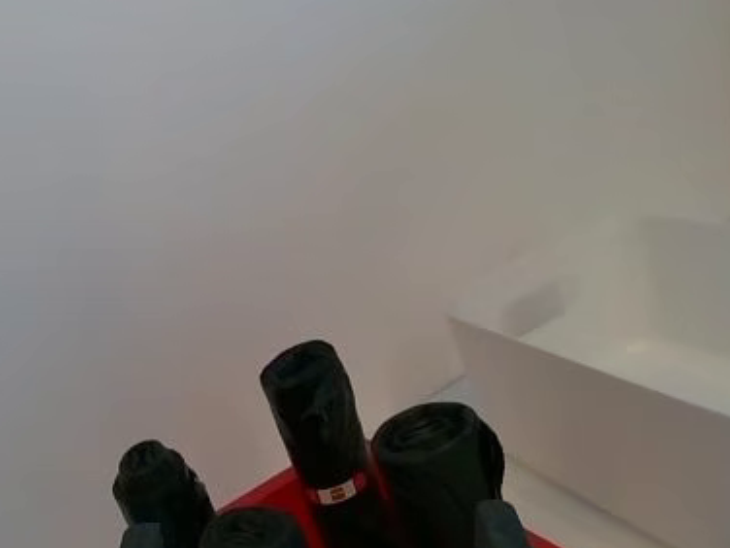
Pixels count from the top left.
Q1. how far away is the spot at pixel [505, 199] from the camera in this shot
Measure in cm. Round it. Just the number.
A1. 68

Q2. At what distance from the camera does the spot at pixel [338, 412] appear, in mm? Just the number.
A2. 399

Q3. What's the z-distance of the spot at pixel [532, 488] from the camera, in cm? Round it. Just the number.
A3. 52

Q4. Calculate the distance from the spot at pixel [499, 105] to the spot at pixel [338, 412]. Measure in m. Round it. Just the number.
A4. 0.36

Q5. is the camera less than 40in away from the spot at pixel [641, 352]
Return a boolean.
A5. true

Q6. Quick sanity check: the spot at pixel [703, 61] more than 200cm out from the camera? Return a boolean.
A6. false

